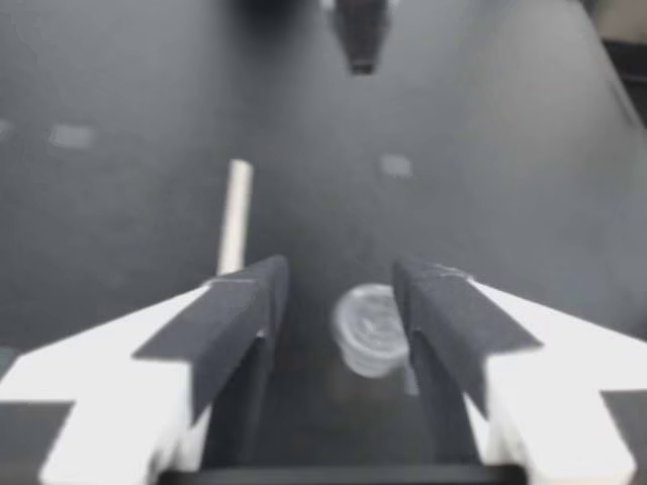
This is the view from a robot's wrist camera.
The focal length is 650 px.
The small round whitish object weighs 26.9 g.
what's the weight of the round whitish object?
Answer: 26.9 g
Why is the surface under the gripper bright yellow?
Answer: It isn't yellow, it's dark grey or black.
How far does the camera sit from the point seen at [373, 328]? I need it in centimeters.
Answer: 31.5 cm.
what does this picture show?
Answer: A blurry close-up of an open gripper over a dark surface, with a small round pale object between its fingers and a thin light stick nearby.
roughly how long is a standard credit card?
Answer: About 85.6 mm
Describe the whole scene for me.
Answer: A two-jaw gripper with grey and white fingers reaches in from the bottom over a dark surface. A small round whitish object sits between the fingers, close to the right one, and a thin pale stick shows beyond the left one. A few blurry pale patches and a dark shape at the top edge are also in view.
How far apart are the spot at pixel [66, 179] and the point seen at [373, 328] in real space, point to point? I need it in centimeters.
Answer: I'd say 20.9 cm.
